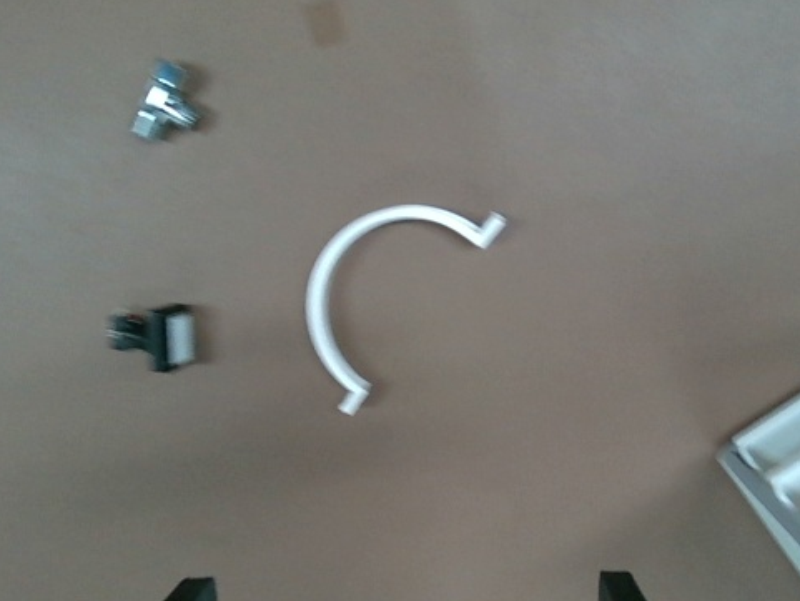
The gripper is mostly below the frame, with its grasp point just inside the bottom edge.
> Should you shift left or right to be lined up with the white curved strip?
right
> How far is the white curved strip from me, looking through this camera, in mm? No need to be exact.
484
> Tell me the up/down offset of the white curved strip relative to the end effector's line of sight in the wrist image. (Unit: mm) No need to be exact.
up by 115
